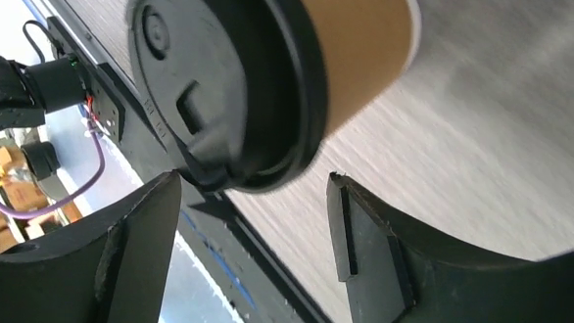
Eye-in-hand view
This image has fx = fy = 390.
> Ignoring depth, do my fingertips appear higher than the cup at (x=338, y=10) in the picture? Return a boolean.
False.
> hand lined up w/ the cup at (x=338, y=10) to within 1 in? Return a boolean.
False
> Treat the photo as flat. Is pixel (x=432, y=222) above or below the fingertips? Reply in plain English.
In the photo, pixel (x=432, y=222) is below the fingertips.
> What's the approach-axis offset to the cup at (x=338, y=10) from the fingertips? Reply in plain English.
Roughly 1.0 in ahead of the tips.
